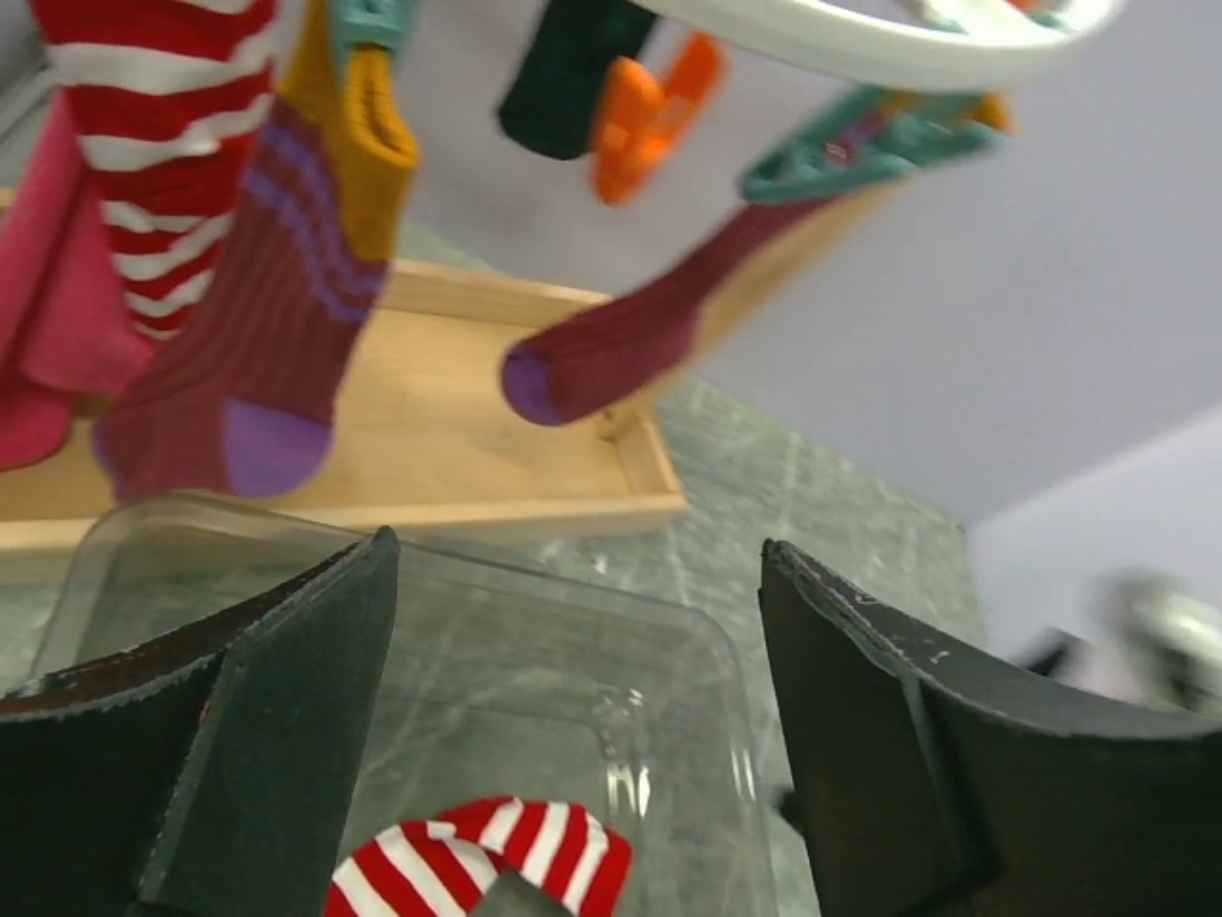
If the robot picked up the teal clip seen at [854, 148], it would carry it to the red-and-white striped sock seen at [434, 868] by moving it to the left in the frame.
The vertical direction in the picture that takes the pink sock seen at [569, 371] to the red-and-white striped sock seen at [434, 868] is down.
Which way the teal clip seen at [854, 148] moves to reach the orange clip seen at [642, 119], left or right in the image: left.
compared to the teal clip seen at [854, 148], the pink sock seen at [569, 371] is more to the left in this shot.
toward the pink sock seen at [569, 371], the camera-relative depth direction for the orange clip seen at [642, 119]: farther
the red-and-white striped sock seen at [434, 868] is the destination; in depth from the camera, the teal clip seen at [854, 148] goes farther
The way the red-and-white striped sock seen at [434, 868] must go, vertically in the frame, to land at the teal clip seen at [854, 148] is up.
